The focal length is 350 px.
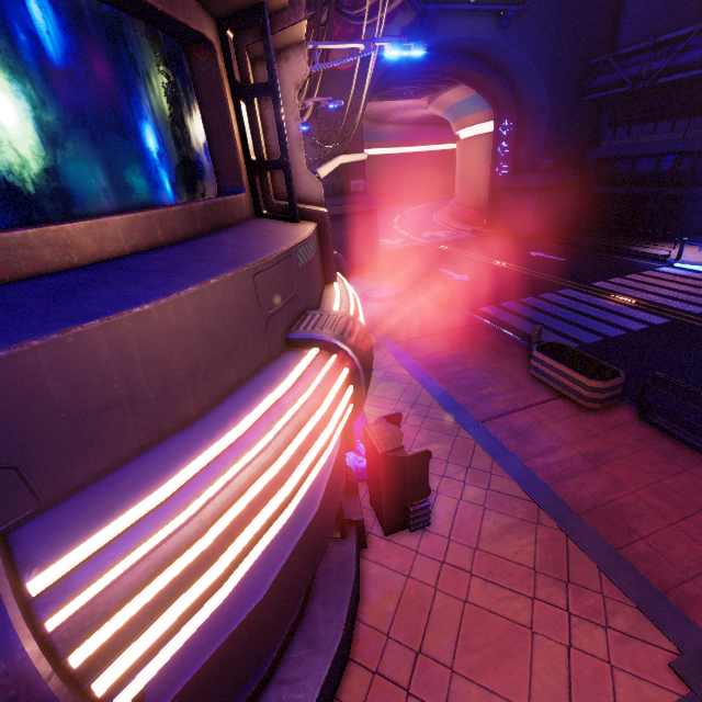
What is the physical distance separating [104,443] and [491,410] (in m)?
8.90

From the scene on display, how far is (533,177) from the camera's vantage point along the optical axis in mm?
25281

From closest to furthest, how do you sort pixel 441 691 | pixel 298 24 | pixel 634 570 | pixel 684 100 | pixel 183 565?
pixel 183 565 < pixel 298 24 < pixel 441 691 < pixel 634 570 < pixel 684 100

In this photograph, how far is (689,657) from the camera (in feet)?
14.4

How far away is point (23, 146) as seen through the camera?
1.67 m

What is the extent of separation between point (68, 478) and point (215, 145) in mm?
2647

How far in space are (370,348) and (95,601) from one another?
7.07ft

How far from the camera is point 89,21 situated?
1845mm

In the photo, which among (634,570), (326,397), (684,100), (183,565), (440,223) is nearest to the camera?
(183,565)

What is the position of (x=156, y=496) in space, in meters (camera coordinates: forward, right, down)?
(1.42, -0.79, 0.59)

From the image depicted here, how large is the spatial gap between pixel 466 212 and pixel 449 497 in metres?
33.7

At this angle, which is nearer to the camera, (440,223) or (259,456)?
(259,456)

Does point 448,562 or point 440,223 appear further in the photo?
point 440,223

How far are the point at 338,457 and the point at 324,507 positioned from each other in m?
0.61

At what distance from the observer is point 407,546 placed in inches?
237

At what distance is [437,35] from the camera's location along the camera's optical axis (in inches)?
773

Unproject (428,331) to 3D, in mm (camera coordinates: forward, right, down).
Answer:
(13562, 2988, -742)

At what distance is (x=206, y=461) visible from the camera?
5.21 feet

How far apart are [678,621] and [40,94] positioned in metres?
8.25

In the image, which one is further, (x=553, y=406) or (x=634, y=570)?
(x=553, y=406)

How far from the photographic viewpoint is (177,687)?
2.24 metres

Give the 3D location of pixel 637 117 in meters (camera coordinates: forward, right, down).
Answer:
(23.02, 18.81, -15.28)

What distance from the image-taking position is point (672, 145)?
20.5m
